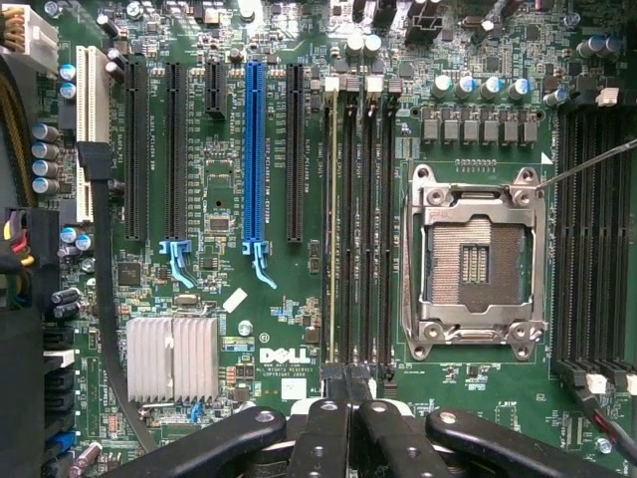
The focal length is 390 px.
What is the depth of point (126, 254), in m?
0.207
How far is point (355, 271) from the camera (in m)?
0.207
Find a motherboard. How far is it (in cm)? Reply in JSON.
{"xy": [428, 224], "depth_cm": 20.4}
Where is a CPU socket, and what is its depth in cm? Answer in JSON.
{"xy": [474, 238], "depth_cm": 20.7}
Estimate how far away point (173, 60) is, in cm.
20.5
